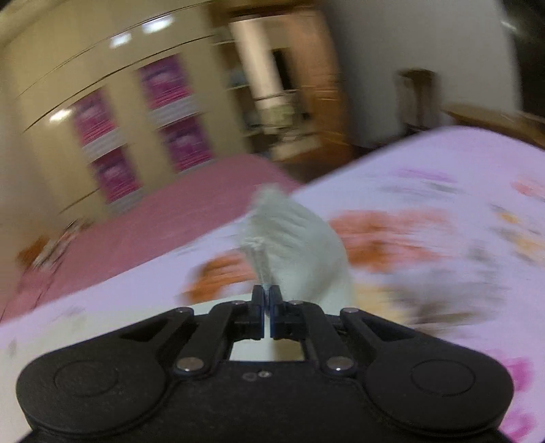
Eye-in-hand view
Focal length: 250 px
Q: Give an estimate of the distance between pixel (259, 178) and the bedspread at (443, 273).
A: 4.1 feet
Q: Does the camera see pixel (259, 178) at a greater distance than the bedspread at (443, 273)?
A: Yes
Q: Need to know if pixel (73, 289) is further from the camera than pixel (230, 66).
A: No
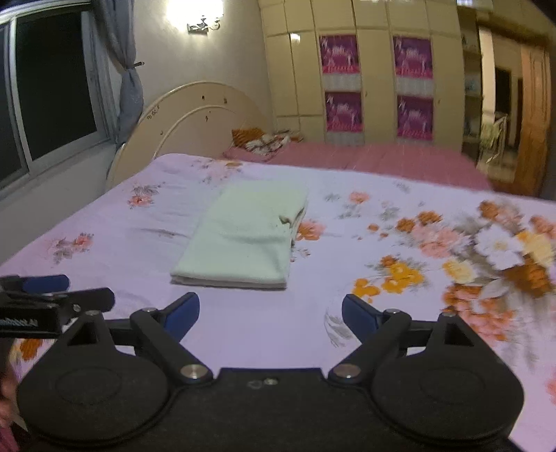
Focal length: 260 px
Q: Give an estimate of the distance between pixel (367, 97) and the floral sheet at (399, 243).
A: 8.3 feet
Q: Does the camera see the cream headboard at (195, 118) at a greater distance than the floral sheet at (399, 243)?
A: Yes
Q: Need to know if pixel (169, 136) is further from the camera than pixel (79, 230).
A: Yes
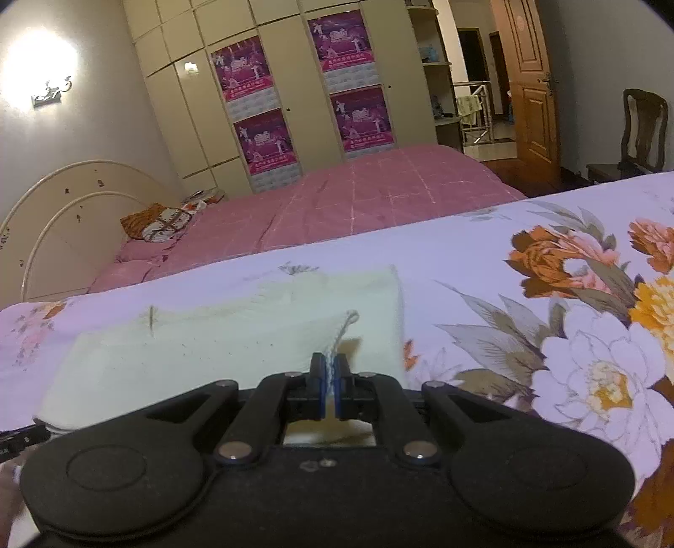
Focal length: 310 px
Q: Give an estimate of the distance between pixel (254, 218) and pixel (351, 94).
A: 4.5 feet
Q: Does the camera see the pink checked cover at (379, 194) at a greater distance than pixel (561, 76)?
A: No
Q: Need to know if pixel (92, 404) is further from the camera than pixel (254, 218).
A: No
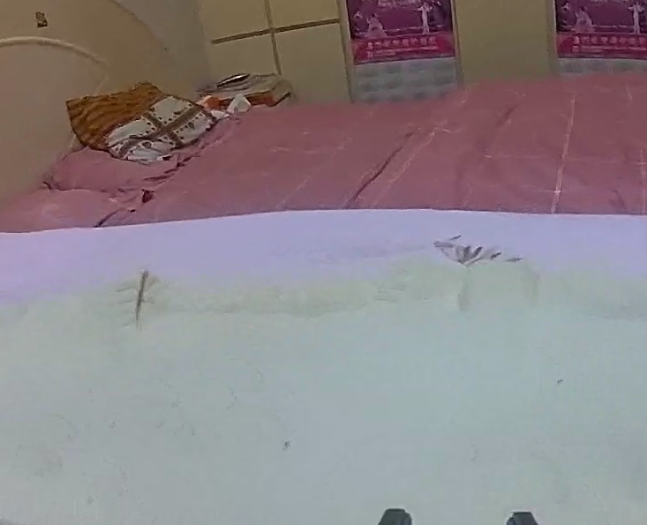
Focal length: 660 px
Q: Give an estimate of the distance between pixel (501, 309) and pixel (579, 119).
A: 4.2 feet
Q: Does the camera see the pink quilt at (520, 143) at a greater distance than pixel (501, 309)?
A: Yes
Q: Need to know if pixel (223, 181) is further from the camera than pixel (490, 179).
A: Yes
